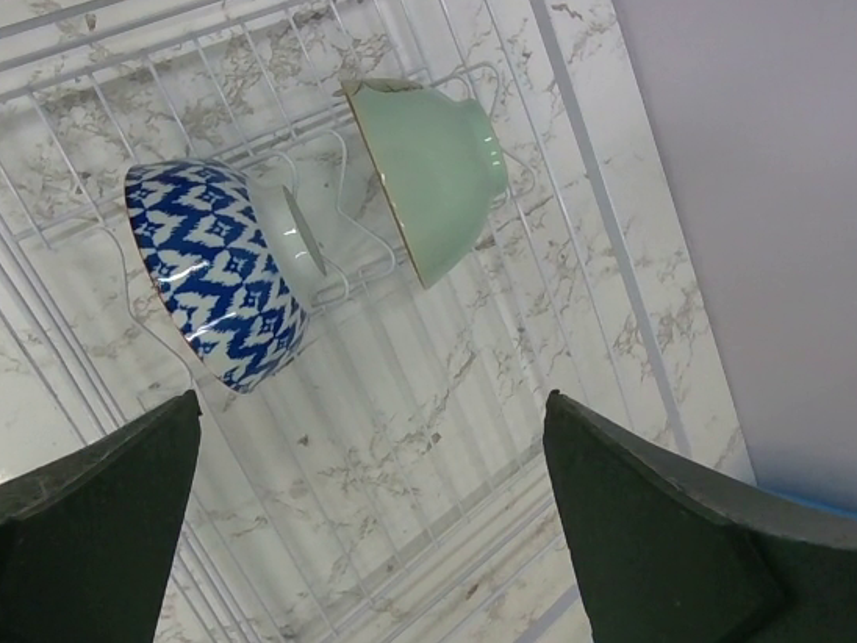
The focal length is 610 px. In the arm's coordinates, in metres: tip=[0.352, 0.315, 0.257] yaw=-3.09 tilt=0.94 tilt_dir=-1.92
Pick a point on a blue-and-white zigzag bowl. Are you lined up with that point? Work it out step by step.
Blue-and-white zigzag bowl: at (225, 293)
Where the gripper would land if lowered straight down: (231, 369)
Error right in the picture ≈ -0.005 m
Error up in the picture ≈ 0.032 m
Picture right, in the arm's axes = (cos(yaw), sin(yaw)) = (cos(-3.09), sin(-3.09)) = (-0.999, -0.052)
Picture up, in the arm's axes = (-sin(yaw), cos(yaw)) = (0.052, -0.999)
Move = error right * picture right + error up * picture up = -0.005 * (-0.999, -0.052) + 0.032 * (0.052, -0.999) = (0.007, -0.032) m
Target = tip + move = (0.352, 0.315) + (0.007, -0.032) = (0.359, 0.283) m
Distance to move = sqrt(0.007^2 + (-0.032)^2) = 0.033 m
Lined up (within 0.02 m)? 0.033 >= 0.02, so no
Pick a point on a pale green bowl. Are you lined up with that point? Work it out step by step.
Pale green bowl: at (433, 147)
Where the gripper would land if lowered straight down: (231, 369)
Error right in the picture ≈ 0.097 m
Error up in the picture ≈ 0.103 m
Picture right, in the arm's axes = (cos(yaw), sin(yaw)) = (cos(-3.09), sin(-3.09)) = (-0.999, -0.052)
Picture up, in the arm's axes = (-sin(yaw), cos(yaw)) = (0.052, -0.999)
Move = error right * picture right + error up * picture up = 0.097 * (-0.999, -0.052) + 0.103 * (0.052, -0.999) = (-0.092, -0.108) m
Target = tip + move = (0.352, 0.315) + (-0.092, -0.108) = (0.260, 0.207) m
Distance to move = sqrt((-0.092)^2 + (-0.108)^2) = 0.142 m
Lined up (within 0.02 m)? 0.142 >= 0.02, so no
